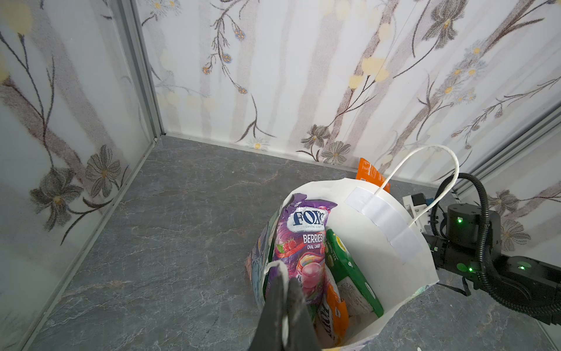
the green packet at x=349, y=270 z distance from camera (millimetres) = 301
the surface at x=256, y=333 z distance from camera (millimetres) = 63
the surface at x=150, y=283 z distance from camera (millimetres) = 357
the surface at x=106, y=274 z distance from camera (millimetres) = 349
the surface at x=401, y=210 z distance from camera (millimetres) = 278
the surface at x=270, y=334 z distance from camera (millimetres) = 62
